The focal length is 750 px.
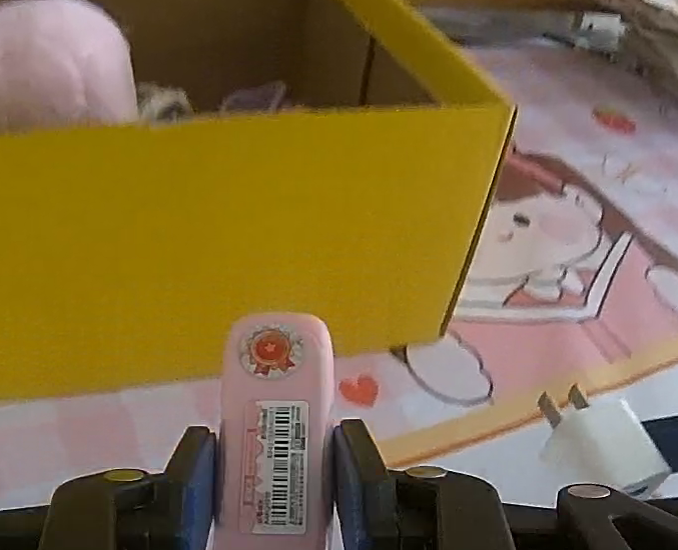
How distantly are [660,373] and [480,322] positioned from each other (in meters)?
0.095

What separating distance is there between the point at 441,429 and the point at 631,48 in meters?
0.509

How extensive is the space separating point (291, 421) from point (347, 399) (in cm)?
15.3

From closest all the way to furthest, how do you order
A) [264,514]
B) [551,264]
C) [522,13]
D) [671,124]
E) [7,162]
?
[264,514] < [7,162] < [551,264] < [671,124] < [522,13]

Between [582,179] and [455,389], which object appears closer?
[455,389]

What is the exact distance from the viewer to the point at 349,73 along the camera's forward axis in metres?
0.377

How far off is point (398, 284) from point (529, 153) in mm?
229

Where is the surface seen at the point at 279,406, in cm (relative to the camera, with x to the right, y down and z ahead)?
(-1.2, 2.7, 15.0)

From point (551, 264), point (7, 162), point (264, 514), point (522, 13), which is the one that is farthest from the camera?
point (522, 13)

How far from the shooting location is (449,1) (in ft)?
1.943

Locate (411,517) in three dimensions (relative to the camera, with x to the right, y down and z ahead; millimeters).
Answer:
(11, 35, 103)

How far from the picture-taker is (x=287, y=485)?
14.0cm

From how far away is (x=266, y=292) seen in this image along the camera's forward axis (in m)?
0.271

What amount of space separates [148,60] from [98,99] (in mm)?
171

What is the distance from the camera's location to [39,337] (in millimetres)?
249

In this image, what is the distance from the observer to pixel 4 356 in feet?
0.814

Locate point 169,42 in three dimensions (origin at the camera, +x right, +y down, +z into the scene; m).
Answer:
(-0.096, -0.134, 0.408)

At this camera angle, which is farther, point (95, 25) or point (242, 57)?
point (242, 57)

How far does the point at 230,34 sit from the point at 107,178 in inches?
9.14

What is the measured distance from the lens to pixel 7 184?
203 mm

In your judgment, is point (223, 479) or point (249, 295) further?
point (249, 295)

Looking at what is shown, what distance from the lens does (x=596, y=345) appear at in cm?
34.7

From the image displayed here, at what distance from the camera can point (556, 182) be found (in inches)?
17.97
